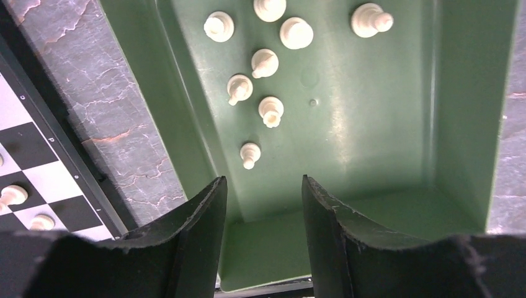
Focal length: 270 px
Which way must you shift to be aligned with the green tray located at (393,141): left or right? Right
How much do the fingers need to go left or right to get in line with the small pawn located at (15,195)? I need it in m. Left: 0.191 meters
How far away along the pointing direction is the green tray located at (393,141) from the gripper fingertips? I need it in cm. Around 5.8 centimeters
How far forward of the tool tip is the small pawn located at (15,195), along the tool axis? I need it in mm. Around 22 millimeters
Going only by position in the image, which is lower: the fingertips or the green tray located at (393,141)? The fingertips
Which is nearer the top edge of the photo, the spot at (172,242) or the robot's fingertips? The robot's fingertips
